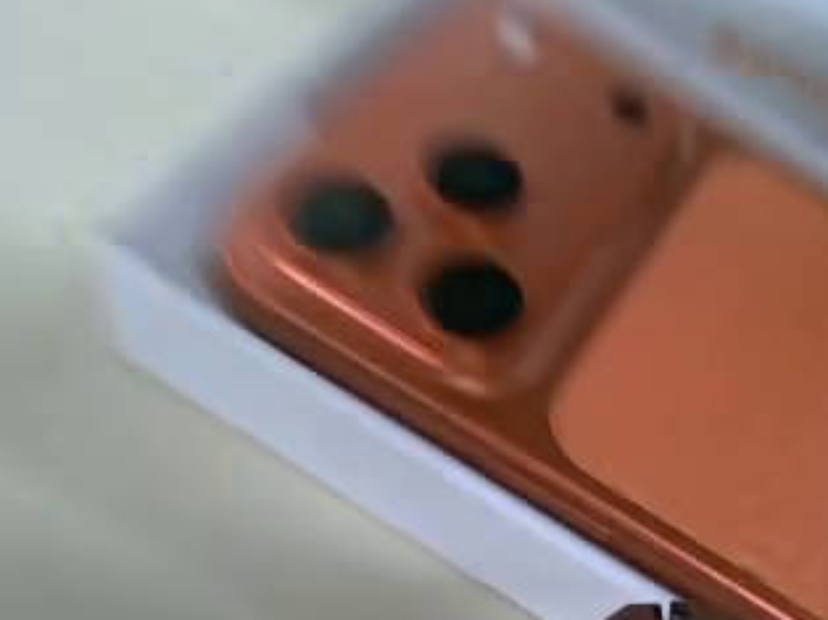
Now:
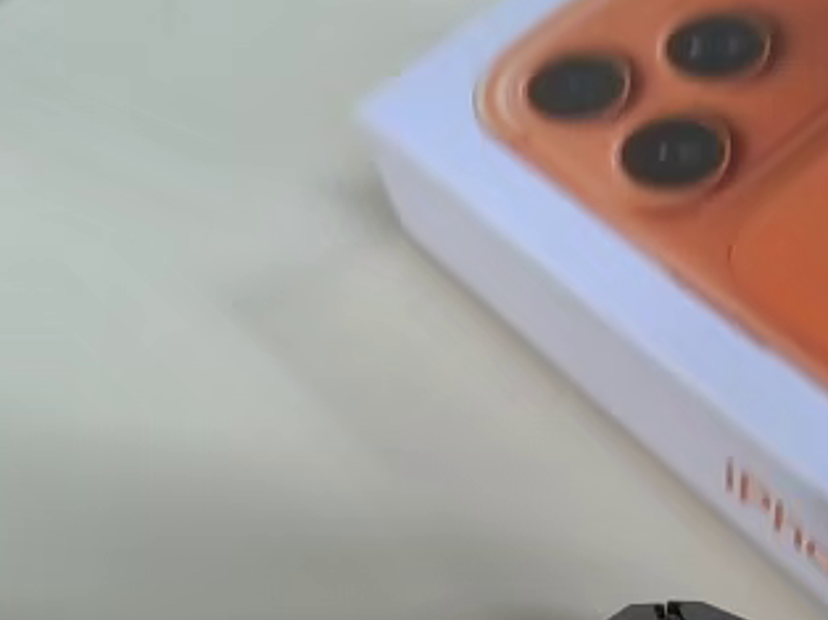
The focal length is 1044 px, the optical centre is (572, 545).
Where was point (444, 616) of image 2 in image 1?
out of view
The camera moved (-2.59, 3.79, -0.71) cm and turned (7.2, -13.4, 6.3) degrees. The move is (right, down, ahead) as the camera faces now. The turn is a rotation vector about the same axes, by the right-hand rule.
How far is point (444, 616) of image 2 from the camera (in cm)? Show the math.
In image 1: out of view, so can't triangulate
Depth ≈ 12.4 cm
